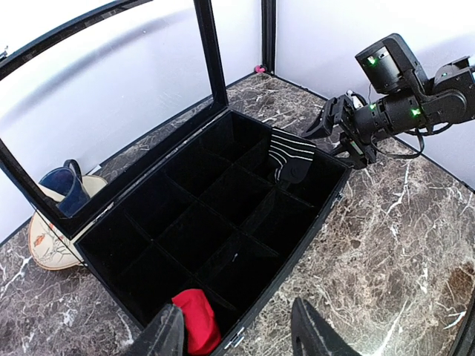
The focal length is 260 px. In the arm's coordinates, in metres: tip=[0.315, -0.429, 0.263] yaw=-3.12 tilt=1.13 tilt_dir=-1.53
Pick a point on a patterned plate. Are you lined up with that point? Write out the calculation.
Patterned plate: pixel (48, 245)
Where the gripper would land, going straight down: (247, 346)
Error right in the image ≈ -0.351 m
Error up in the image ≈ 0.136 m
Image right, in the arm's axes = (cos(yaw), sin(yaw)) = (cos(-3.12), sin(-3.12)) = (-1.000, -0.022)
Image up, in the arm's axes = (-sin(yaw), cos(yaw)) = (0.022, -1.000)
Move = error right × image right + error up × image up = -0.351 × (-1.000, -0.022) + 0.136 × (0.022, -1.000) = (0.354, -0.128) m
Target = tip + move = (0.315, -0.429) + (0.354, -0.128) = (0.669, -0.557) m
Length of the move = √(0.354² + (-0.128)²) = 0.376 m
Lined up (within 0.02 m)? 0.376 ≥ 0.02, so no
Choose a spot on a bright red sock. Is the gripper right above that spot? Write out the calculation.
Bright red sock: pixel (197, 320)
Where the gripper would land, going straight down: (247, 346)
Error right in the image ≈ -0.055 m
Error up in the image ≈ 0.028 m
Image right, in the arm's axes = (cos(yaw), sin(yaw)) = (cos(-3.12), sin(-3.12)) = (-1.000, -0.022)
Image up, in the arm's axes = (-sin(yaw), cos(yaw)) = (0.022, -1.000)
Move = error right × image right + error up × image up = -0.055 × (-1.000, -0.022) + 0.028 × (0.022, -1.000) = (0.056, -0.027) m
Target = tip + move = (0.315, -0.429) + (0.056, -0.027) = (0.371, -0.456) m
Length of the move = √(0.056² + (-0.027)²) = 0.062 m
Lined up (within 0.02 m)? 0.062 ≥ 0.02, so no
